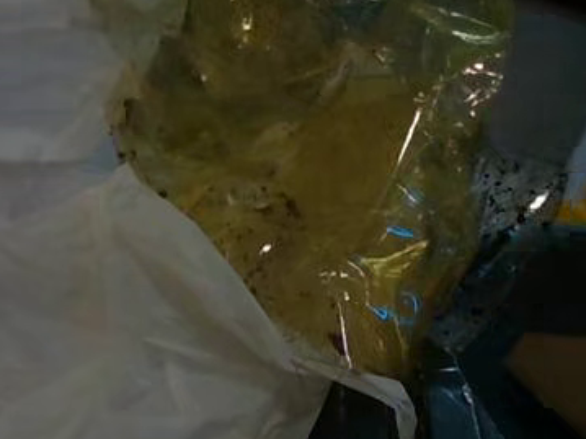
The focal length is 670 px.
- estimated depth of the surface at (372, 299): 89 millimeters
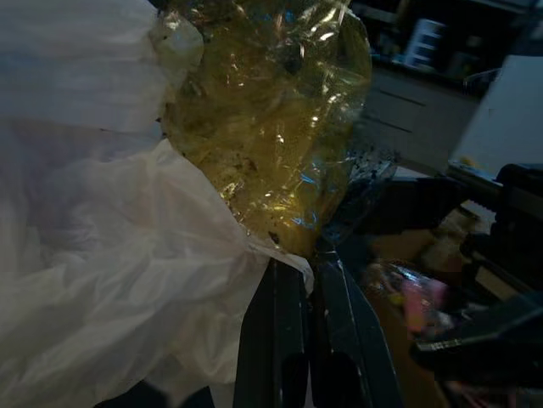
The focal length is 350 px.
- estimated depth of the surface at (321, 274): 84 millimeters
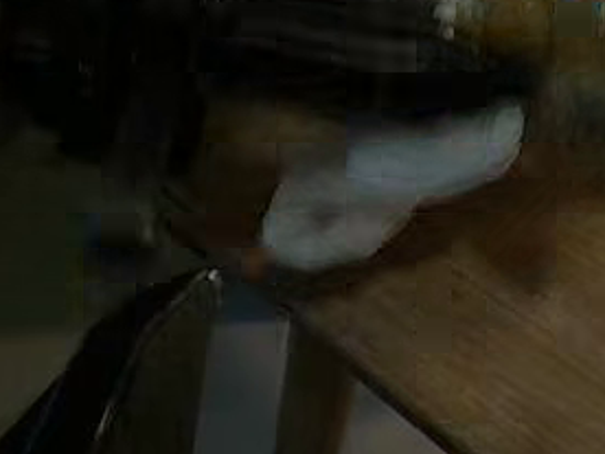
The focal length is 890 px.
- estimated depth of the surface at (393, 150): 181 millimeters
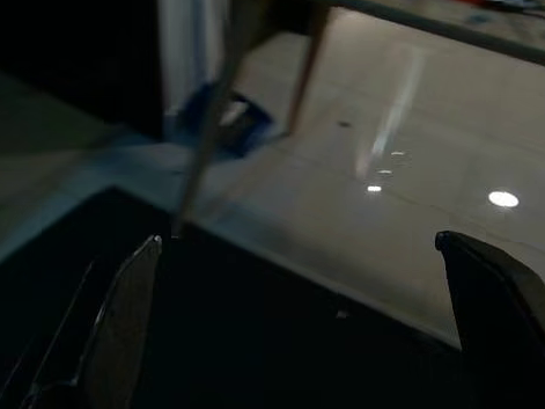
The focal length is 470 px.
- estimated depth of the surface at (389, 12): 659 millimeters
